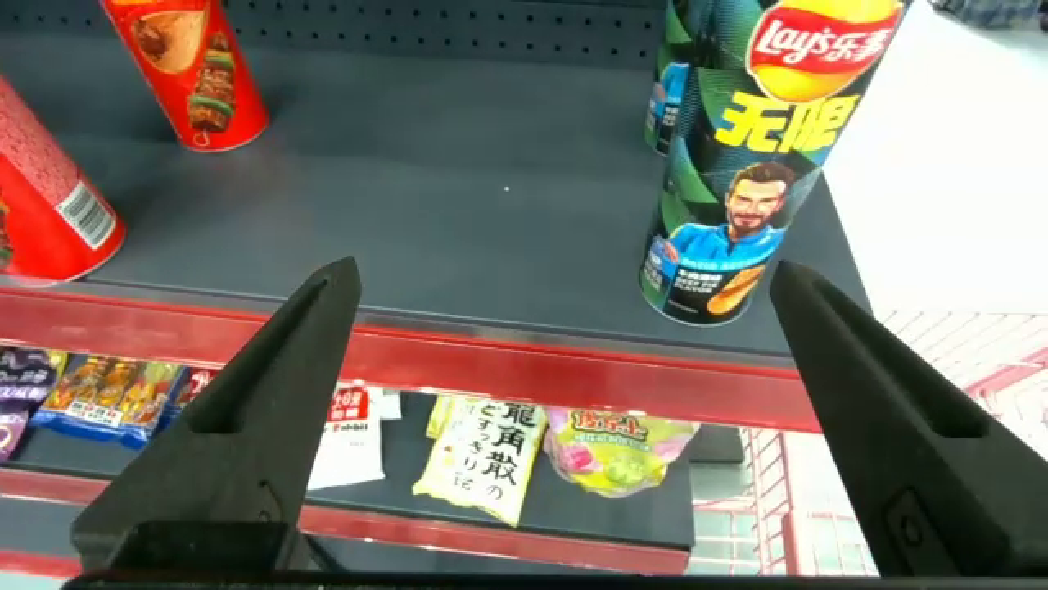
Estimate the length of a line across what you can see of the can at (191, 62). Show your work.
Actual span ≈ 6.2 cm
Edges: (151, 85), (235, 38)
Apparent span = √((235 − 151)² + (85 − 38)²) = 96 px
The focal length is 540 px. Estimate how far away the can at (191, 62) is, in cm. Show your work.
Distance from the camera = focal length × actual span / apparent span = 540 × 6.2 / 96 = 34.9 cm
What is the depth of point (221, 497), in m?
0.069
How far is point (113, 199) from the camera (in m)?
0.358
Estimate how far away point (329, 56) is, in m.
0.478
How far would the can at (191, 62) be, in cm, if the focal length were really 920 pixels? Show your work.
Distance from the camera = focal length × actual span / apparent span = 920 × 6.2 / 96 = 59.4 cm
